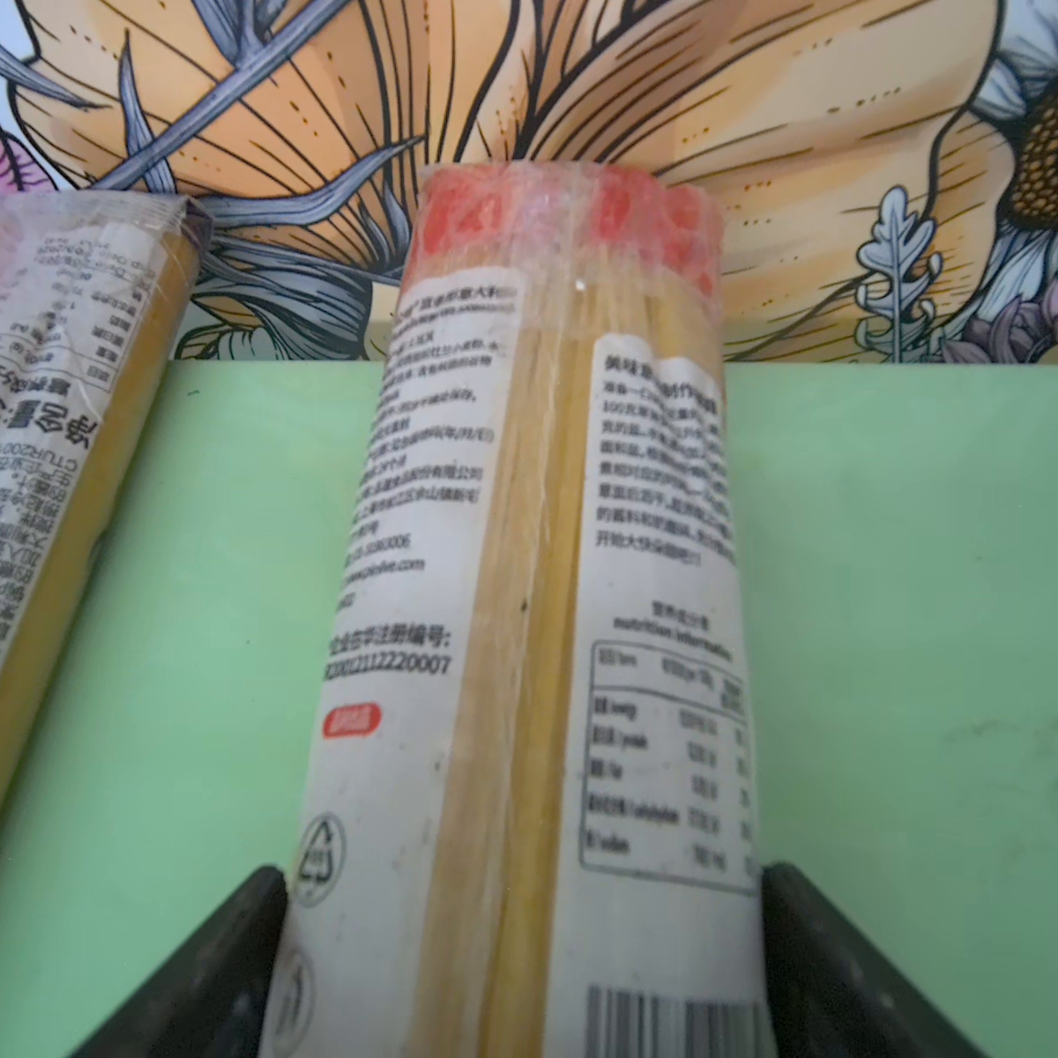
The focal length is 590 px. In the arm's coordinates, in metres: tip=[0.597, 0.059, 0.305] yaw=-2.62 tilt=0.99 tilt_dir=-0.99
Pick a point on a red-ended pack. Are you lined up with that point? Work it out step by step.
Red-ended pack: at (546, 512)
Where the gripper would land if it went straight down: (517, 900)
Offset right in the picture ≈ 0.007 m
Offset up in the picture ≈ 0.054 m
Picture right, in the arm's axes = (cos(yaw), sin(yaw)) = (cos(-2.62), sin(-2.62)) = (-0.867, -0.498)
Picture up, in the arm's axes = (-sin(yaw), cos(yaw)) = (0.498, -0.867)
Move = offset right · picture right + offset up · picture up = 0.007 · (-0.867, -0.498) + 0.054 · (0.498, -0.867) = (0.021, -0.050) m
Target = tip + move = (0.597, 0.059) + (0.021, -0.050) = (0.618, 0.009) m
Length of the move = √(0.021² + (-0.050)²) = 0.054 m
Lined up (within 0.02 m)? 0.054 ≥ 0.02, so no
